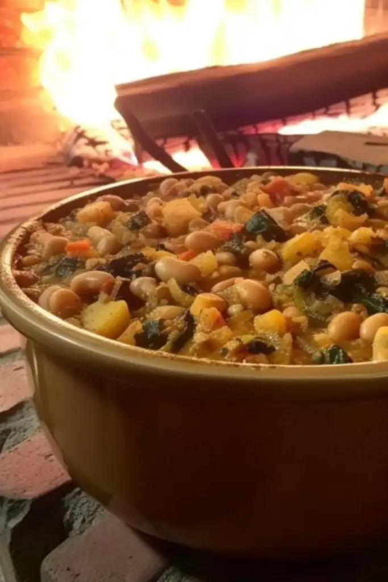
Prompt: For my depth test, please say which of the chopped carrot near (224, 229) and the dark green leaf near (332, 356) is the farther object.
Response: the chopped carrot

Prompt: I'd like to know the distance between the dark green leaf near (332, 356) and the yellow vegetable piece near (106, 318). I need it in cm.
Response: about 9.5 cm

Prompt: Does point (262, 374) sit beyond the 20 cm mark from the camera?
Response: yes

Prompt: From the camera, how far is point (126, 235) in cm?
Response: about 55.6 cm

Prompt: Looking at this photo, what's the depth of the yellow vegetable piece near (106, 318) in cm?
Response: about 46.3 cm

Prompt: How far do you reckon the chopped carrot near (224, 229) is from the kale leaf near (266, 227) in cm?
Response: about 2.2 cm

